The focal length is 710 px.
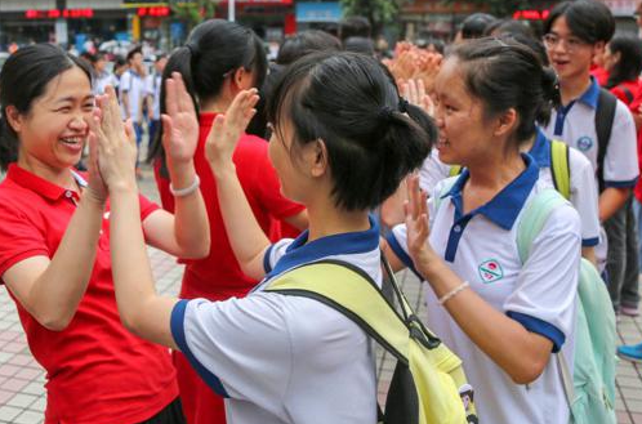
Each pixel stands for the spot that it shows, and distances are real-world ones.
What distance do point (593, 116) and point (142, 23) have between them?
30.0m

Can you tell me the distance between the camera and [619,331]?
14.2ft

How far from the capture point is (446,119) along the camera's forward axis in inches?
63.6

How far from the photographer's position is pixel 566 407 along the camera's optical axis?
5.34ft

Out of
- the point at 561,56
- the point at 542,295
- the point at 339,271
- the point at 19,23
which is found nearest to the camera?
the point at 339,271

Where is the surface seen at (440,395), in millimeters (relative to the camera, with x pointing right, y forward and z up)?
(202, 1209, -309)

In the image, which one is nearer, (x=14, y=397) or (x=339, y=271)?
(x=339, y=271)

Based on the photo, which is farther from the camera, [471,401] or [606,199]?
[606,199]

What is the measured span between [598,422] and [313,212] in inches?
35.9

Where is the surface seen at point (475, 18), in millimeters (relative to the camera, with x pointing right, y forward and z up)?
(1009, 4629, 1267)

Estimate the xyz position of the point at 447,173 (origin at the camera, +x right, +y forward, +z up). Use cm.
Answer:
(44, 249, 14)

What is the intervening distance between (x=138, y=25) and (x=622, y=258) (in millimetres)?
29327

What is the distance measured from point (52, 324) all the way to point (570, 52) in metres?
2.48

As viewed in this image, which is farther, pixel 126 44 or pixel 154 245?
pixel 126 44

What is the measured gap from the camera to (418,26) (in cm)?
2809

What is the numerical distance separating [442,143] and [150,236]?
84cm

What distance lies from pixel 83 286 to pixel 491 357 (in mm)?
848

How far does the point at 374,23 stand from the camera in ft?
79.5

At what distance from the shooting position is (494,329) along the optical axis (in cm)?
144

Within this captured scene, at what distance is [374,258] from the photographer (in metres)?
1.26

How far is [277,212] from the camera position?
2.16 metres

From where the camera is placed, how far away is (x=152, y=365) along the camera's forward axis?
1.74 meters

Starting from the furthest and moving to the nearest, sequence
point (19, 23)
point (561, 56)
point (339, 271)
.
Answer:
point (19, 23) > point (561, 56) > point (339, 271)
